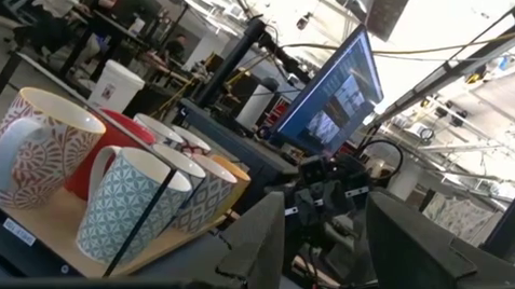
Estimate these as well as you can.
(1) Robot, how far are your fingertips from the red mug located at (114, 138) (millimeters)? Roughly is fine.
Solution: The fingertips are 385 millimeters from the red mug located at (114, 138).
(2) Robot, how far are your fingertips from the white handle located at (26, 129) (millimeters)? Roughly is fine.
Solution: The fingertips are 337 millimeters from the white handle located at (26, 129).
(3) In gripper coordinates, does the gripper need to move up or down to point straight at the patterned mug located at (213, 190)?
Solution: For pointing at the patterned mug located at (213, 190), the required vertical shift in the gripper's own frame is down.
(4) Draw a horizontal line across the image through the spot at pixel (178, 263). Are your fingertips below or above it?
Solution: In the image, the fingertips are above the spot at pixel (178, 263).
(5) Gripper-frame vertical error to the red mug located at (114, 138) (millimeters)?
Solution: The TCP, moving up or down in the gripper's own frame to center on the red mug located at (114, 138), needs to go 80 millimeters down.
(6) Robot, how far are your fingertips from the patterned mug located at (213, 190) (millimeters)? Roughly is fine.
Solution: The fingertips are 438 millimeters from the patterned mug located at (213, 190).
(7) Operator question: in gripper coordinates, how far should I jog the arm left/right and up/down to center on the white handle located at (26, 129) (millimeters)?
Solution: The sideways and vertical offset from the gripper's axis to the white handle located at (26, 129) is 260 millimeters to the left and 41 millimeters down.
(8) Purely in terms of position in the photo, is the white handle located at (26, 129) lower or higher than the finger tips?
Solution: The white handle located at (26, 129) is higher in the photo.
